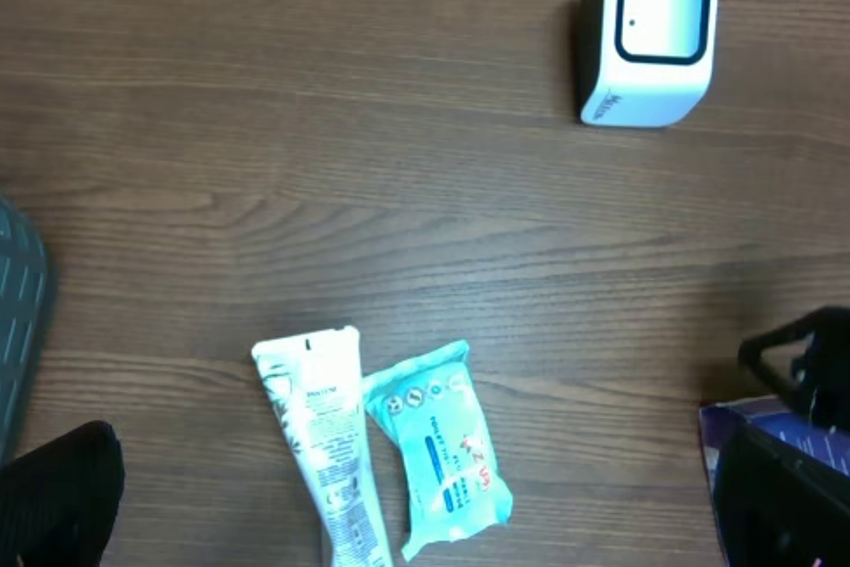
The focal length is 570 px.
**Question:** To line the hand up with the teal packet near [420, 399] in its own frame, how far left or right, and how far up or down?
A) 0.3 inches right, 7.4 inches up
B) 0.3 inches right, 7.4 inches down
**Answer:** B)

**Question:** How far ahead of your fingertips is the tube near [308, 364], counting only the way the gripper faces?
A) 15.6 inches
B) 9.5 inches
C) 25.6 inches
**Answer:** B)

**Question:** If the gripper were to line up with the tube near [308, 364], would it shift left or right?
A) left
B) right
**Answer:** A)

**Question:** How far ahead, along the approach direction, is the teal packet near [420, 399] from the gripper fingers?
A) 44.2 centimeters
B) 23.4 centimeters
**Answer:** B)

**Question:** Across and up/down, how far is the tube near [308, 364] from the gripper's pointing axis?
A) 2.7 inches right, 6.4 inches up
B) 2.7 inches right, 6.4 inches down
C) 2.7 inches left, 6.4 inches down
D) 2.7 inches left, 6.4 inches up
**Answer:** C)

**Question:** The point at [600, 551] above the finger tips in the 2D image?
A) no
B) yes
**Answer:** A)

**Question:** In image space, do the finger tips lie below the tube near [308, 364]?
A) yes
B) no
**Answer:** A)

